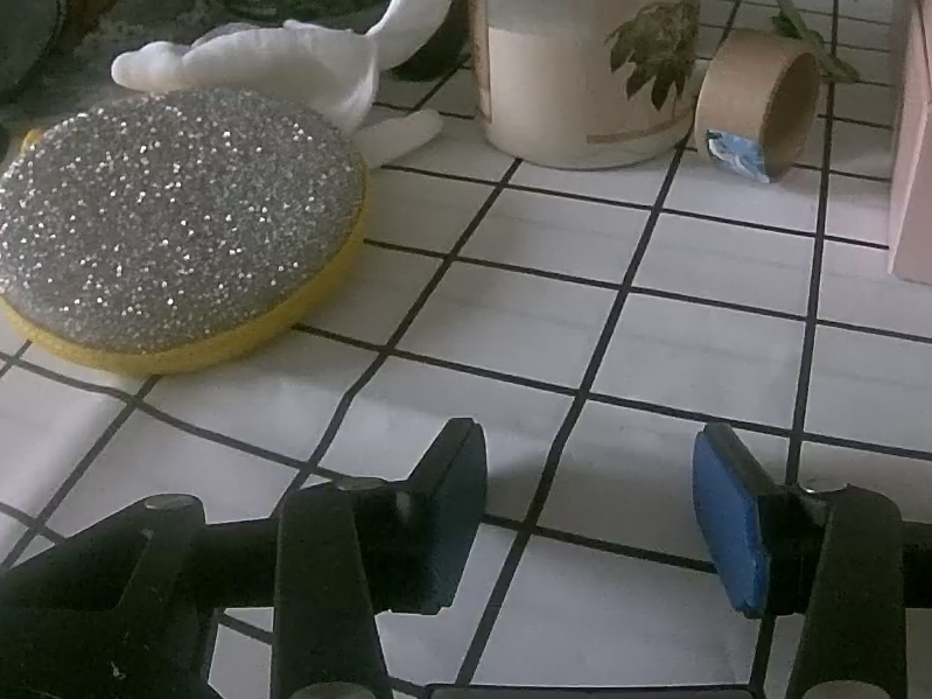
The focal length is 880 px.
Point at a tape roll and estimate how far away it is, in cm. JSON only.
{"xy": [758, 103], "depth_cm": 24.3}
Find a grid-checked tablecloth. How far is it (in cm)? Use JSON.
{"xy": [610, 287], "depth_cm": 22.6}
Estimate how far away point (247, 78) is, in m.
0.256
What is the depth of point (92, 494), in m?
0.162
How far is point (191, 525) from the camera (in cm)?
8.8
